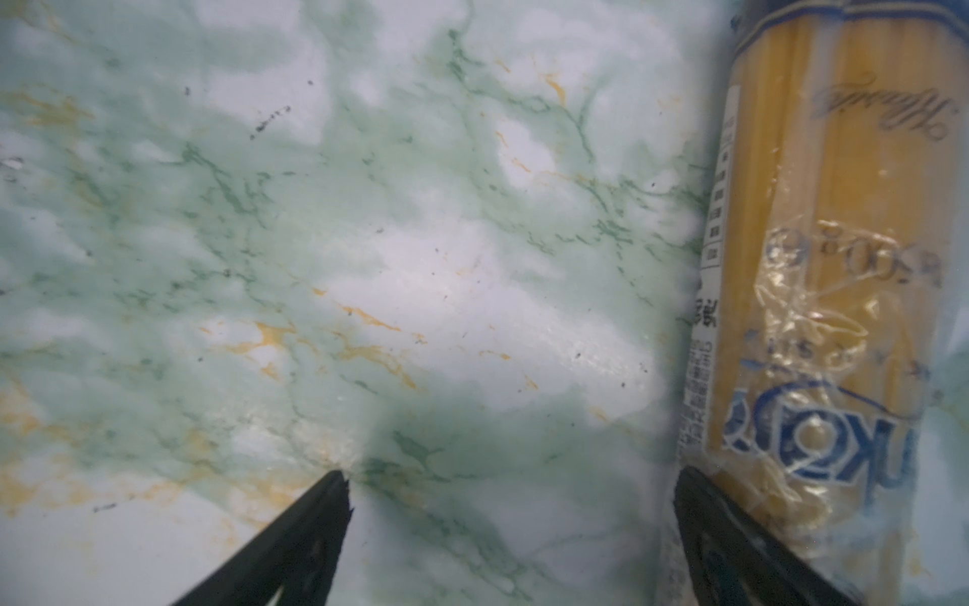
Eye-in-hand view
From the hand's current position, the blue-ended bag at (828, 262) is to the right.
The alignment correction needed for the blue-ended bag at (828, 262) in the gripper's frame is 8.1 centimetres to the right and 5.6 centimetres up.
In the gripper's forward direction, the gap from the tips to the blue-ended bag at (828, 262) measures 1.7 centimetres.
